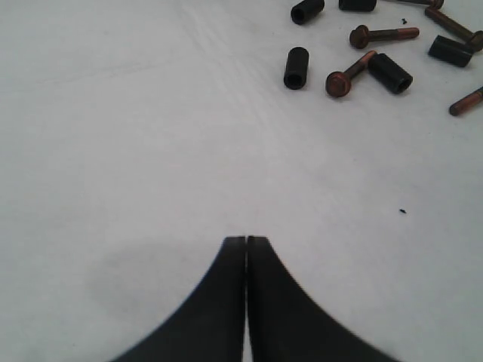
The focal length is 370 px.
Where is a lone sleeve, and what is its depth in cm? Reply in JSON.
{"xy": [296, 68], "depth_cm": 28.7}
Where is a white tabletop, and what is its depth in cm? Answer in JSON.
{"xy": [136, 136], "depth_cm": 25.0}
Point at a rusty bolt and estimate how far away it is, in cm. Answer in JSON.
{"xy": [349, 75], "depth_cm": 29.9}
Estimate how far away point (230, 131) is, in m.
0.260
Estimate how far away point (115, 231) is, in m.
0.207
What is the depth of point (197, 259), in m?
0.202
